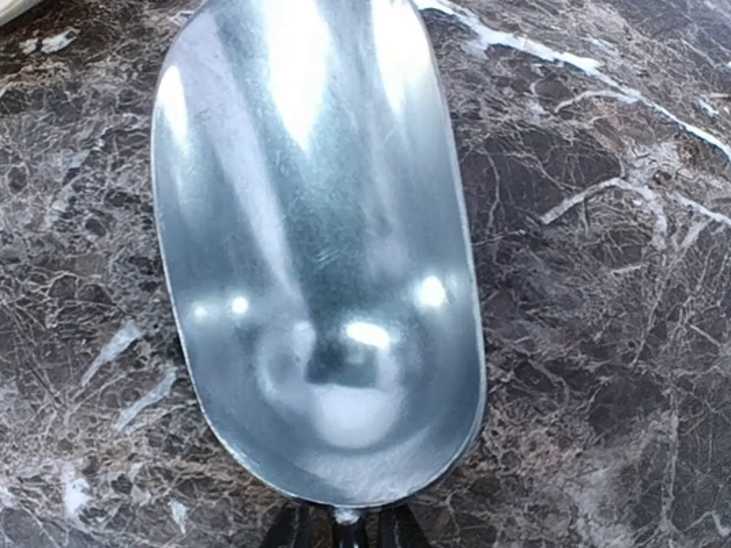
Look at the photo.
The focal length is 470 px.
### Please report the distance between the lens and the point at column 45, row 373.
That's 10.7cm.

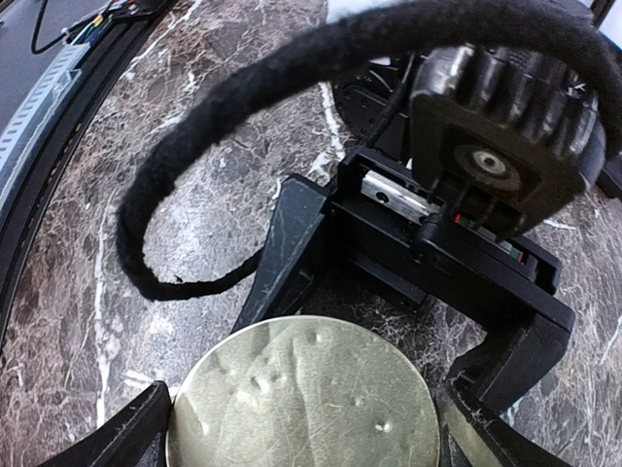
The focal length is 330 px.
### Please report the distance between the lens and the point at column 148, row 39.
That's 29.4cm.

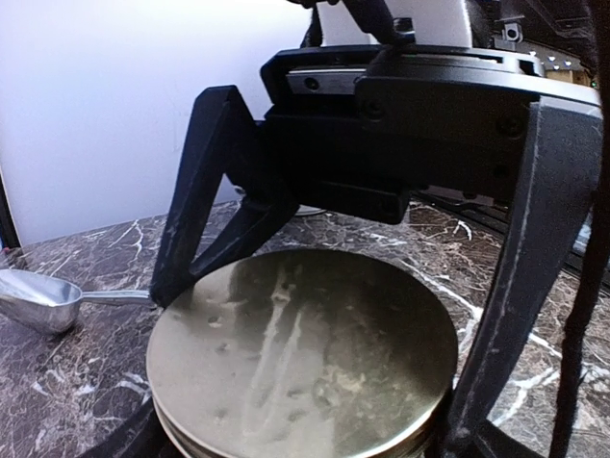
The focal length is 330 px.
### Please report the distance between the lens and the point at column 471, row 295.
That's 22.5cm.

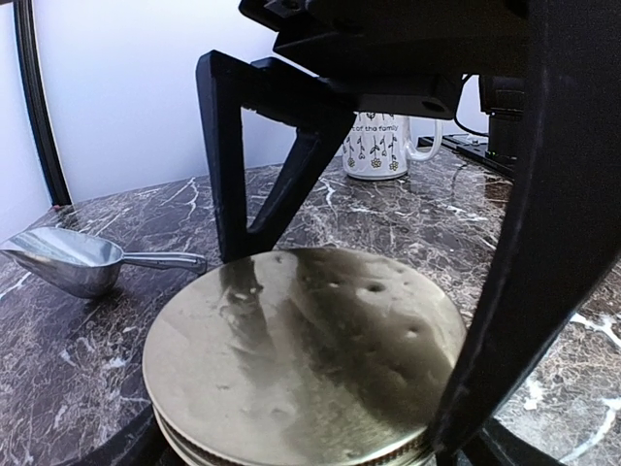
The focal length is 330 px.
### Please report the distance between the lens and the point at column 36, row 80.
That's 44.8cm.

